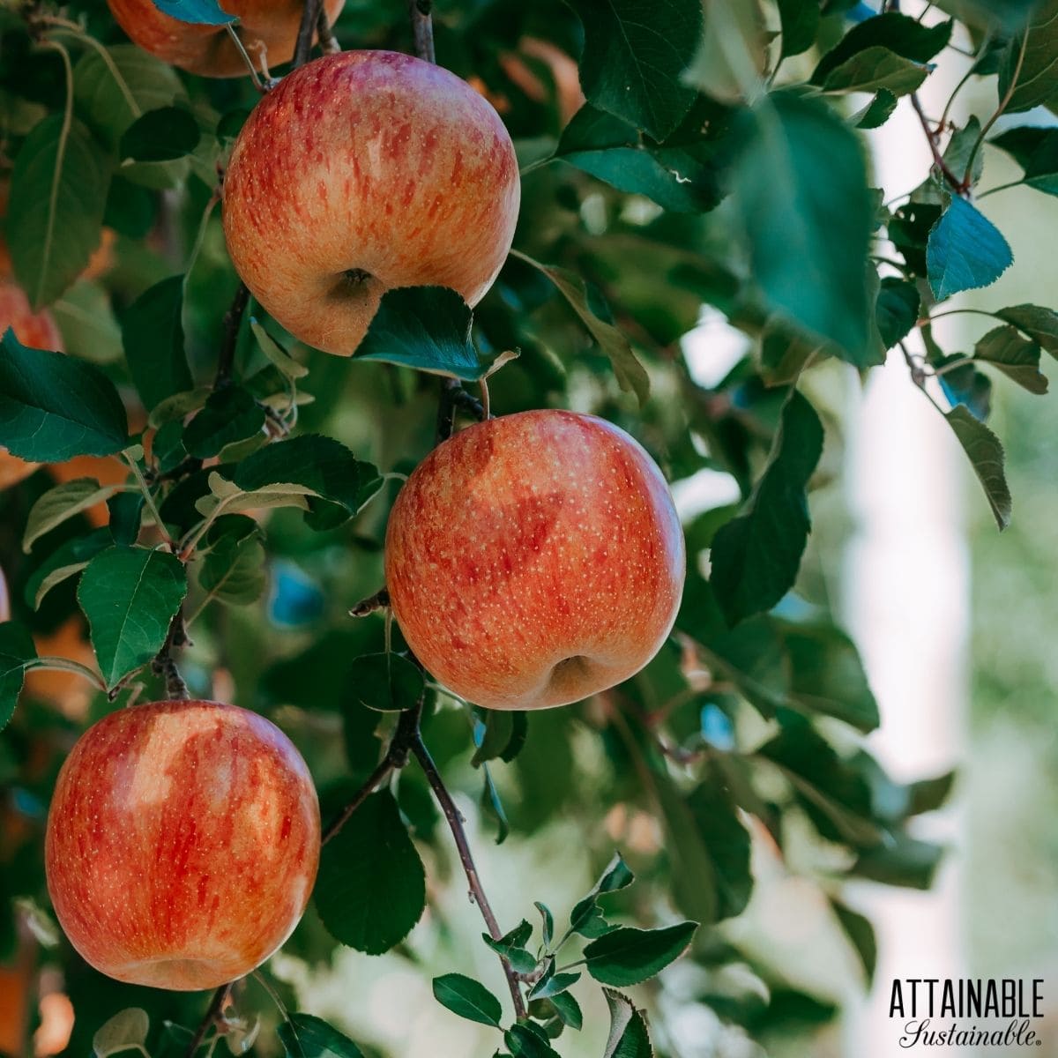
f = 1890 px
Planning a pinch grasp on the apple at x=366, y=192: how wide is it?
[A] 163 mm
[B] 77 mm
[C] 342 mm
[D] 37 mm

[B] 77 mm

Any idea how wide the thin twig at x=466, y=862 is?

3 mm

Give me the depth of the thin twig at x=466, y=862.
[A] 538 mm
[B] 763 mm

[A] 538 mm

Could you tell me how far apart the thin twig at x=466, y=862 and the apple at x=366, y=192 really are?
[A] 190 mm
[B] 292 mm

[A] 190 mm

